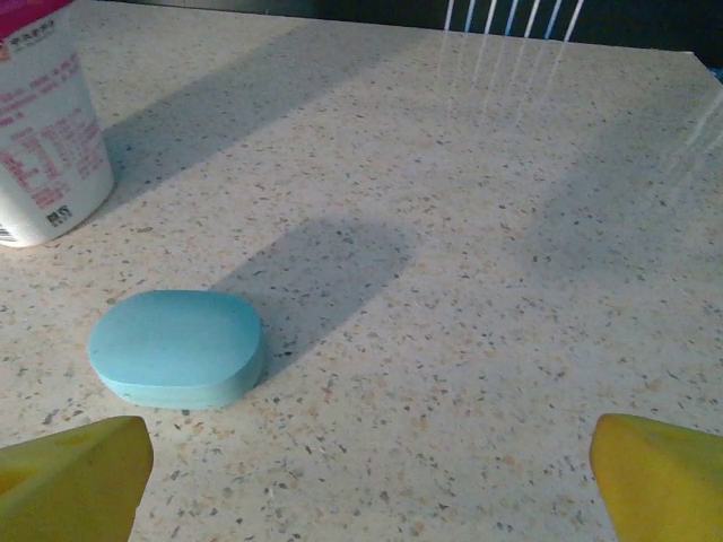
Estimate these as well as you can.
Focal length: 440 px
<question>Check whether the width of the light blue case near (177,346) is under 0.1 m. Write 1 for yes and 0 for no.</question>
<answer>1</answer>
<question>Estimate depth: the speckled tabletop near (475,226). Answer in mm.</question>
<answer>235 mm</answer>
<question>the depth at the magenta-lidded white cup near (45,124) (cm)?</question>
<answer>17.9 cm</answer>
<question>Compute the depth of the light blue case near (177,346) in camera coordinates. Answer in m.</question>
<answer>0.150 m</answer>
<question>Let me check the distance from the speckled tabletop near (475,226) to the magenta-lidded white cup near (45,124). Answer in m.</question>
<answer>0.201 m</answer>
